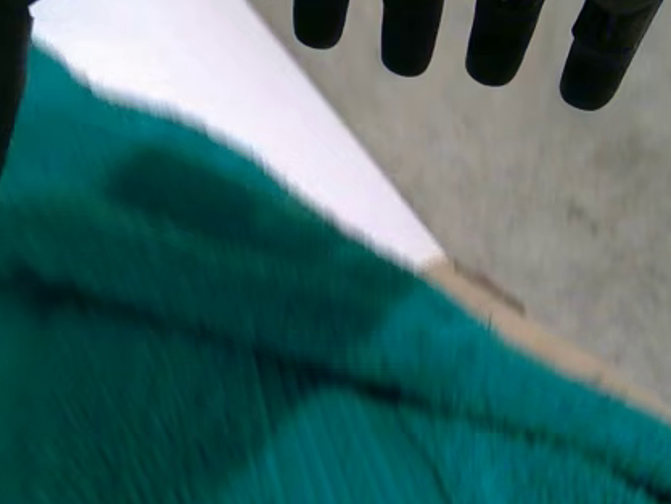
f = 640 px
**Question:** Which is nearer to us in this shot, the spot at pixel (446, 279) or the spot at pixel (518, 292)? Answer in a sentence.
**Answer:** That would be the spot at pixel (446, 279).

